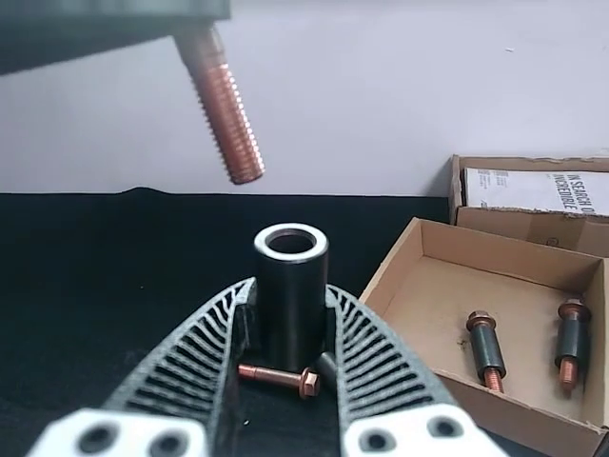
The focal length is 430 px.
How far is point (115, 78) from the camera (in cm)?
48.2
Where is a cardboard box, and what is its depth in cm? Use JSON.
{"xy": [442, 271], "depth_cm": 38.4}
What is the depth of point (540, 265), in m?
0.350
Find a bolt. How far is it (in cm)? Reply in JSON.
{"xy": [481, 326], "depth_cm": 31.0}
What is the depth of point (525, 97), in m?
0.422
